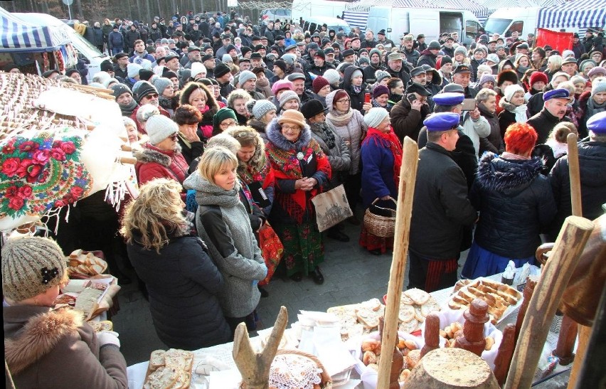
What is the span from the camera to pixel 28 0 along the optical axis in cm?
2131

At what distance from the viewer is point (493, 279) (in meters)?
2.94

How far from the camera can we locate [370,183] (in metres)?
4.63

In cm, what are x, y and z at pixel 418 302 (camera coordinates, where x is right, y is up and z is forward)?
(66, -62, 253)

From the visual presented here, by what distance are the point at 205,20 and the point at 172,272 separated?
21220 millimetres

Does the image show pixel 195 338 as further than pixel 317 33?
No

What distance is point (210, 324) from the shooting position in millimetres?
2793

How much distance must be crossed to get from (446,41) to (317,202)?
1119cm

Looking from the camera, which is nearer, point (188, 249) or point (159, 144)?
point (188, 249)

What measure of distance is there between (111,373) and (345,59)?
9.47 meters

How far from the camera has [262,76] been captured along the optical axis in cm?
755

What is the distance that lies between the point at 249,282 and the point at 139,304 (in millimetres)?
1590

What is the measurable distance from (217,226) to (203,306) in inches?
19.9

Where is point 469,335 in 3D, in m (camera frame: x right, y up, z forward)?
(0.58, -0.49, 1.53)

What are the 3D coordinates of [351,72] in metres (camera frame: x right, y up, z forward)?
(0.78, 1.97, 7.18)

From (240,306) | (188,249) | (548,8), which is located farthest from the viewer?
(548,8)

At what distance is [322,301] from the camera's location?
4113 millimetres

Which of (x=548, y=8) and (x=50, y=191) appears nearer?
(x=50, y=191)

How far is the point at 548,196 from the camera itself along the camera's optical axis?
3057 mm

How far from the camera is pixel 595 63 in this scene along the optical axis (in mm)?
8742

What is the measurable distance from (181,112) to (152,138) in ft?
2.04

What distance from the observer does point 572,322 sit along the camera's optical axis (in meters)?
1.80

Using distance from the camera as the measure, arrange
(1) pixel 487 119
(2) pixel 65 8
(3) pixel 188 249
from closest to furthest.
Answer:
1. (3) pixel 188 249
2. (1) pixel 487 119
3. (2) pixel 65 8
